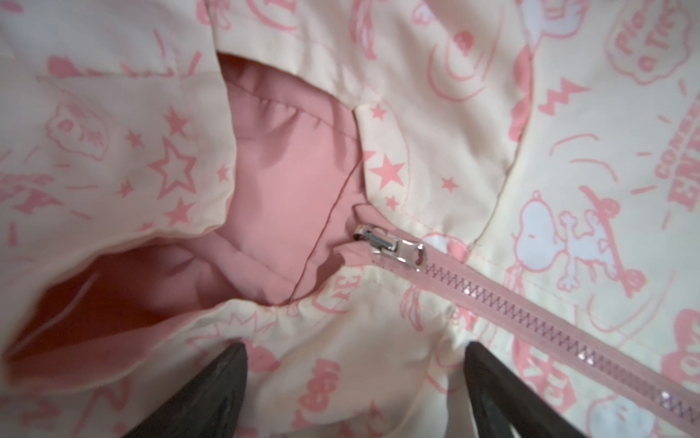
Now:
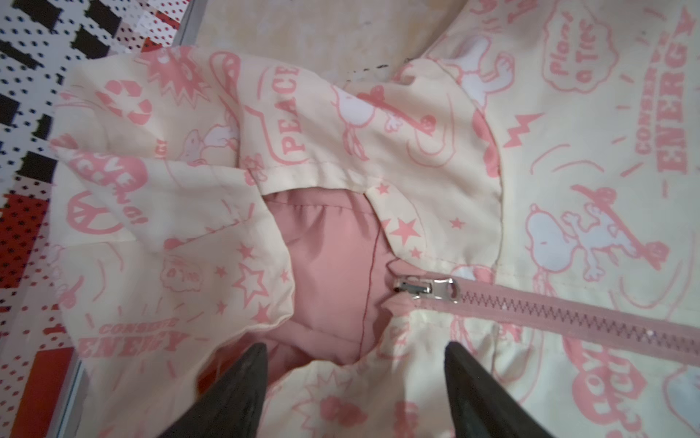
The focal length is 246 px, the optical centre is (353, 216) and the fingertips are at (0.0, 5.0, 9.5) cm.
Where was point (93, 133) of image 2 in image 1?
out of view
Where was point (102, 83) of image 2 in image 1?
out of view
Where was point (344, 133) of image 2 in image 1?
[356, 3]
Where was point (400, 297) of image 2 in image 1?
[358, 246]
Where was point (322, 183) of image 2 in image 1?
[304, 72]
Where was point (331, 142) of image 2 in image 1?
[333, 13]
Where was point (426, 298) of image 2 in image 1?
[388, 256]
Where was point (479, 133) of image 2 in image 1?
[518, 77]
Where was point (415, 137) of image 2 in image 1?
[446, 45]
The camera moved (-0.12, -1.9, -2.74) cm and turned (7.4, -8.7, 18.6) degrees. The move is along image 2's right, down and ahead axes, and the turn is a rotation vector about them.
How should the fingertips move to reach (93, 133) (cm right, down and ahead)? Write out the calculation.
Same point in image 1: out of view, so can't triangulate
Depth by eye ≈ 15.7 cm
Right of the camera ≈ -16.7 cm
Down from the camera ≈ -5.0 cm
Offset = (right, down, depth) - fingertips = (-16.7, -5.0, 15.7) - (0.0, 5.0, 9.5) = (-16.7, -10.0, 6.2) cm
Between the fingers? no
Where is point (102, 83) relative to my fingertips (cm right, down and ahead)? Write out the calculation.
Same point in image 1: out of view, so can't triangulate
Depth by eye ≈ 16.0 cm
Right of the camera ≈ -16.4 cm
Down from the camera ≈ -8.1 cm
Offset = (right, down, depth) - fingertips = (-16.4, -8.1, 16.0) - (0.0, 5.0, 9.5) = (-16.4, -13.1, 6.5) cm
Between the fingers? no
